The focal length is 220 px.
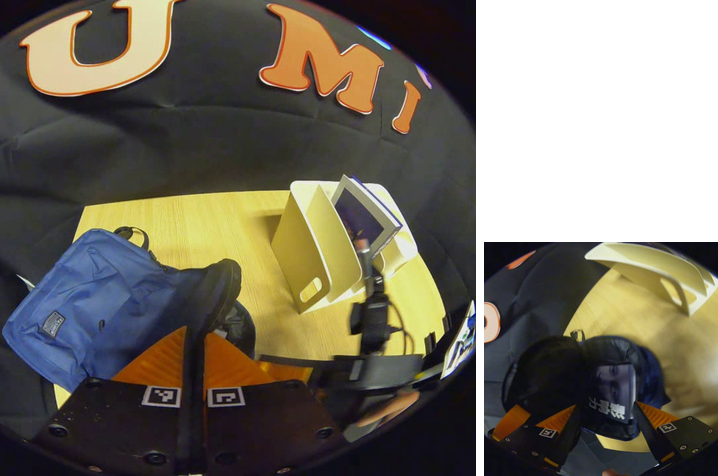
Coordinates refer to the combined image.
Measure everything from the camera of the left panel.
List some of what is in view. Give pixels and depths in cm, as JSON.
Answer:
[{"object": "wooden bench", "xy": [217, 225], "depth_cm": 57.3}]

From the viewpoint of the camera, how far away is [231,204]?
2.094 ft

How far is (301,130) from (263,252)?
1.252 ft

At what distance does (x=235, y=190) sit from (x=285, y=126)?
0.284 metres

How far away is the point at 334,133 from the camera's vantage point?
0.502m

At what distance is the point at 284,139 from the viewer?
493 mm

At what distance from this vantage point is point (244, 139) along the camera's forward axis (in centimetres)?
46.6

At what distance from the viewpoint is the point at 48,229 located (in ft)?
1.469

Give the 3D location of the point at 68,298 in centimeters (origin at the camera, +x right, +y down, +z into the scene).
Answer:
(-20.7, 8.8, 19.1)

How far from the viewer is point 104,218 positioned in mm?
522

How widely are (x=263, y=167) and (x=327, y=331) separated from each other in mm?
510

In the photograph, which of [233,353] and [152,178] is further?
[152,178]

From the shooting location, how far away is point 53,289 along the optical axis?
184 mm

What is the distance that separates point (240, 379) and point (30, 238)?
70.9cm

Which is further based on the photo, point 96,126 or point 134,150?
point 134,150

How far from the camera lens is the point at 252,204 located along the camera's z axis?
65.4 cm

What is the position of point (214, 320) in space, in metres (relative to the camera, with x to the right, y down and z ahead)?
(-0.015, 0.068, 0.144)

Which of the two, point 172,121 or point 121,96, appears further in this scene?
point 172,121
